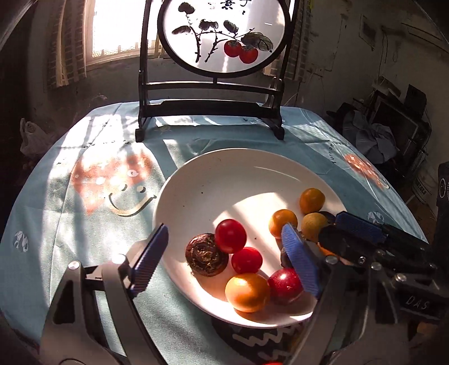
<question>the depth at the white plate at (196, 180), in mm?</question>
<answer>About 244mm.</answer>
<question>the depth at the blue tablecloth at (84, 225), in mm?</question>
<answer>About 166mm.</answer>
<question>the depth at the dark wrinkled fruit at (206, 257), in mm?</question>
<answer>About 149mm.</answer>
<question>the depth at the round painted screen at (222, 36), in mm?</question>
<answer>About 293mm.</answer>
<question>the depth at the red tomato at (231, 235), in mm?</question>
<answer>About 140mm.</answer>
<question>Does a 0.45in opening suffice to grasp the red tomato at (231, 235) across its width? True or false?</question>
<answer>False.</answer>
